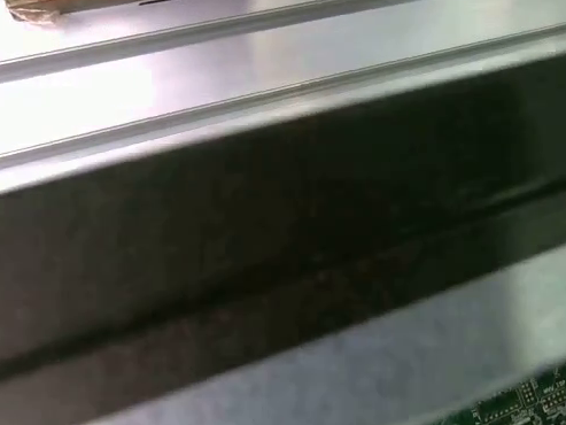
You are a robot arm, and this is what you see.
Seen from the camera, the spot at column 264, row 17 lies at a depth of 22.4 centimeters.
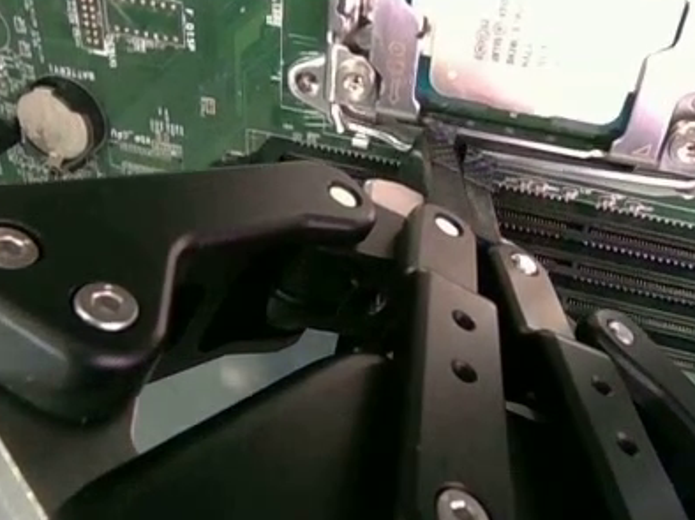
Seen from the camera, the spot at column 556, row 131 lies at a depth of 13.9 centimeters.
